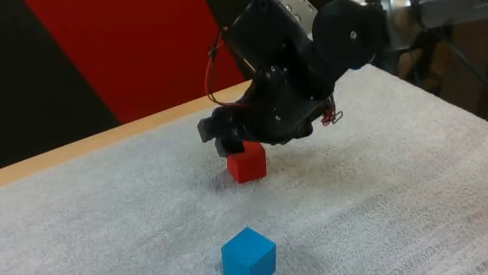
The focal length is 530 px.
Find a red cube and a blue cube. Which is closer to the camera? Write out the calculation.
Red cube: at (247, 165), depth ≈ 64.2 cm
Blue cube: at (249, 253), depth ≈ 50.3 cm
Comparison: 50.3 < 64.2
Closer to the camera: blue cube
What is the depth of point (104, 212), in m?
0.614
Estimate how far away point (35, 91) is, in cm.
95.6
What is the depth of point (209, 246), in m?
0.572
